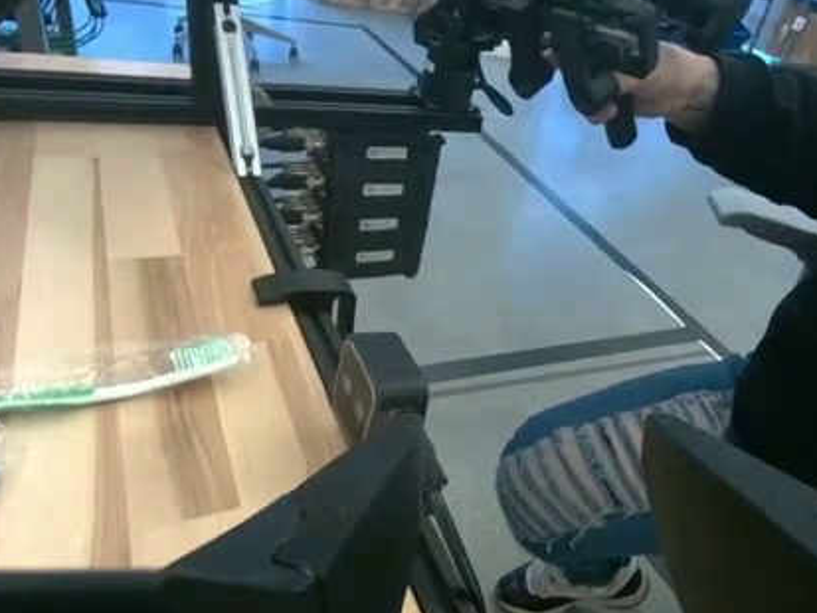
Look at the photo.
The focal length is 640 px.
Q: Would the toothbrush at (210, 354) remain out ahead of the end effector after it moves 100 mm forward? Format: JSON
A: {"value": true}
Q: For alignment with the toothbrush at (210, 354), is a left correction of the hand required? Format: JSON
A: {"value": true}
